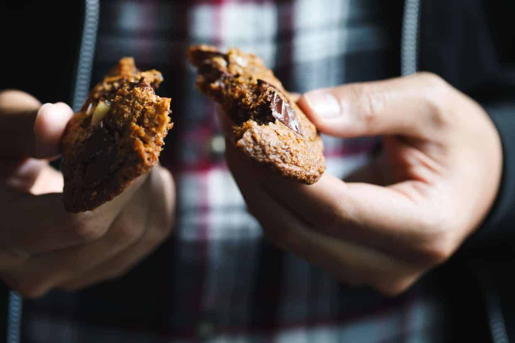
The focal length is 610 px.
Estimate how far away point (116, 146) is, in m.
0.266
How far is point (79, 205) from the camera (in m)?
0.268
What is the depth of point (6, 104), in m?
0.340
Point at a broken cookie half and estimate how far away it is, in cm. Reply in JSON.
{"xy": [113, 137], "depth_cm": 27.0}
